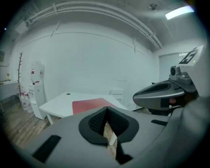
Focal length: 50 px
1. Is the camera more than 1000 mm away from the red sheet @ column 90, row 105?
A. Yes B. No
B. No
2. Checking: how far is pixel column 138, row 44 from my camera right now?
A. 688 mm B. 1251 mm
B. 1251 mm
3. Would you say pixel column 125, row 95 or pixel column 95, row 84 is farther from the camera?
A. pixel column 125, row 95 B. pixel column 95, row 84
A. pixel column 125, row 95
4. What distance separates pixel column 110, row 78 from the camera?
A. 2226 mm B. 1093 mm C. 9234 mm D. 4534 mm
B. 1093 mm
5. pixel column 67, row 63 further than 500 mm from cam
A. Yes B. No
A. Yes
